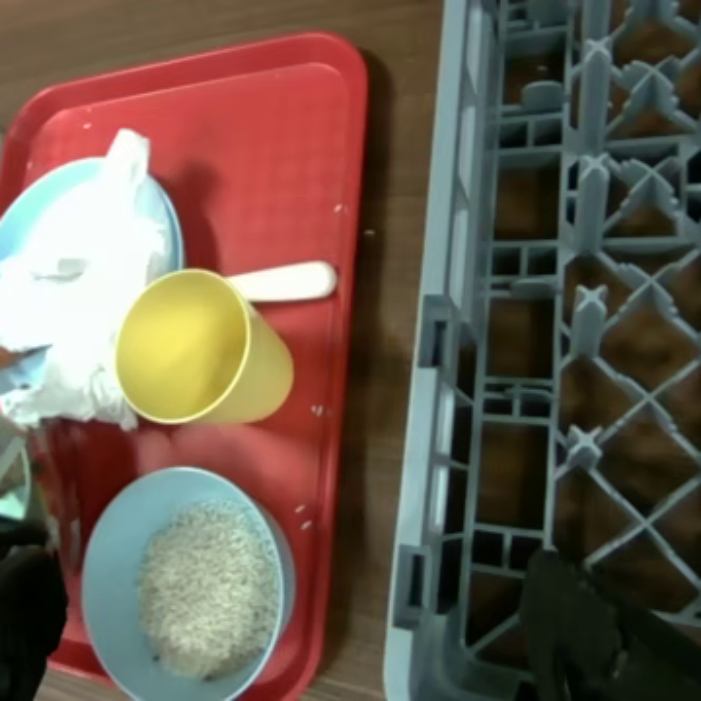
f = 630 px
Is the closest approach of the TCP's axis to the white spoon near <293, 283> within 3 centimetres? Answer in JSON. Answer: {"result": false}
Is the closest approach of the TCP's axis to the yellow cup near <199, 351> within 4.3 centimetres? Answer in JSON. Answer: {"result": false}
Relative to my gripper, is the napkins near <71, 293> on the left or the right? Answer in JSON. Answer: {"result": "left"}
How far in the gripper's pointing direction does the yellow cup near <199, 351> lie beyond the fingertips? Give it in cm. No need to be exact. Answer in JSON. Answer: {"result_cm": 26}
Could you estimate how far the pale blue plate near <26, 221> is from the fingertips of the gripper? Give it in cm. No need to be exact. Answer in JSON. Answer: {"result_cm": 44}
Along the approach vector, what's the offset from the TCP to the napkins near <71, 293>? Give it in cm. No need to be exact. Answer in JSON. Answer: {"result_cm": 30}
